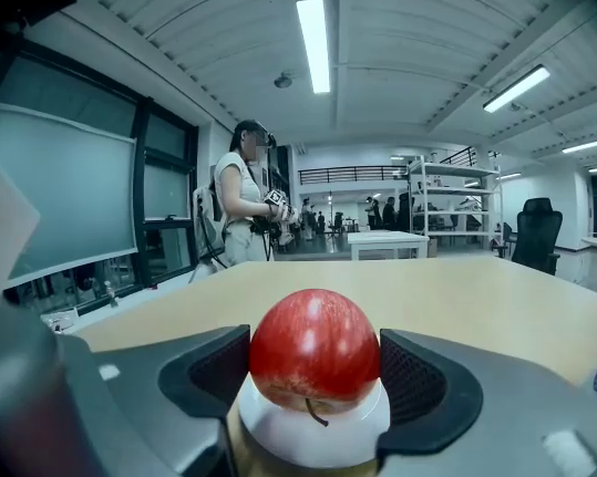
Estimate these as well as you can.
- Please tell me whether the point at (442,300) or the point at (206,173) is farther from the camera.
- Looks like the point at (206,173).
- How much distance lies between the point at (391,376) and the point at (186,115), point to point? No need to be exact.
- Close to 2.9 m.
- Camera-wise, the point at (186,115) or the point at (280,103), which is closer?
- Going with the point at (186,115).
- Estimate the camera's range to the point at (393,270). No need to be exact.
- Depth: 0.4 m.
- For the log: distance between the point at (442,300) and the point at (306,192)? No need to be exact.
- My estimate is 5.7 m.
